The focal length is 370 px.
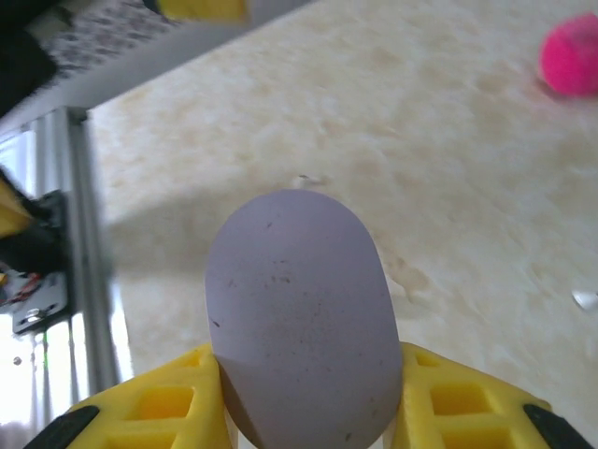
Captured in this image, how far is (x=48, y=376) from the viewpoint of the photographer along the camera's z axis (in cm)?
37.1

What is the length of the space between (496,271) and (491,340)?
2.45 inches

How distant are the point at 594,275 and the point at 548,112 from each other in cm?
19.6

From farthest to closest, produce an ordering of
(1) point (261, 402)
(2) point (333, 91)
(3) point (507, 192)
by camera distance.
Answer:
(2) point (333, 91)
(3) point (507, 192)
(1) point (261, 402)

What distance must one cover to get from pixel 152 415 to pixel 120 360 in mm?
354

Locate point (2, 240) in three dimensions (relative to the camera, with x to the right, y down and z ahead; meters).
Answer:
(-0.319, 0.013, 0.391)

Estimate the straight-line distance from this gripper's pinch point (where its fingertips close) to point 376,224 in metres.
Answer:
0.299

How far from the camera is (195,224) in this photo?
0.433 m

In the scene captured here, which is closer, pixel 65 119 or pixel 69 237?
pixel 69 237

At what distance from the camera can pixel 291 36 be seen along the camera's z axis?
59.6 cm

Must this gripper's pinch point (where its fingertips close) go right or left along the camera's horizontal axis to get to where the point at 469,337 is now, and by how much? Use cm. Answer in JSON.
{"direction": "right", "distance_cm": 14.1}

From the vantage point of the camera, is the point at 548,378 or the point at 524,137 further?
the point at 524,137

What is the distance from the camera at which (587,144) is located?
1.220ft

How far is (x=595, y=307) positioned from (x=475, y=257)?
9.6cm

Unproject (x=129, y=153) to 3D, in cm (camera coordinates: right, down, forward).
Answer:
(-24.6, -10.8, 53.0)

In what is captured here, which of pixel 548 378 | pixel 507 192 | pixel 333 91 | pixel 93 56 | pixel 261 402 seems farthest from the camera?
pixel 93 56

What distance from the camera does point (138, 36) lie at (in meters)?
0.612

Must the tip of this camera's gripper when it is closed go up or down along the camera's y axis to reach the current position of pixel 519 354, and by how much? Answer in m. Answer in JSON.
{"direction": "down", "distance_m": 0.065}

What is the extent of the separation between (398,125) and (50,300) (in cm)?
45.1

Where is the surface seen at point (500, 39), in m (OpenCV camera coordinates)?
(0.266, -0.249, 0.481)

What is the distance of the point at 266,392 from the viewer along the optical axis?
0.238 feet

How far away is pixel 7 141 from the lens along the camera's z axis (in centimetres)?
62.1

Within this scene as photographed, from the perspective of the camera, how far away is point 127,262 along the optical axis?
42.6cm

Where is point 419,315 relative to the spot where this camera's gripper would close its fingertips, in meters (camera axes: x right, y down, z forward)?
(0.105, 0.041, 0.228)

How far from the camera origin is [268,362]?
0.244 ft

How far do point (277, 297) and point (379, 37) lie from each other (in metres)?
0.565

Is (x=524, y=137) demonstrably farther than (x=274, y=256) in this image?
Yes
